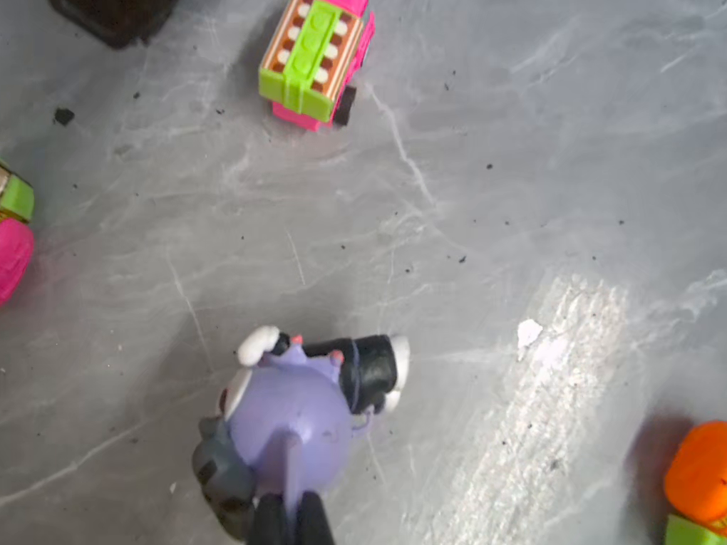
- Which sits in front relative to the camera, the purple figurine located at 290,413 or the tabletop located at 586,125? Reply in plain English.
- Between the tabletop located at 586,125 and the purple figurine located at 290,413, the nearer to the camera turns out to be the purple figurine.
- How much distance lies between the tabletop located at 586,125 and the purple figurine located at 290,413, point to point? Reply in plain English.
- The distance of the tabletop located at 586,125 from the purple figurine located at 290,413 is about 6.0 in.
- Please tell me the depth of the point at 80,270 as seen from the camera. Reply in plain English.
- The range from the camera to the point at 80,270 is 6.2 in.
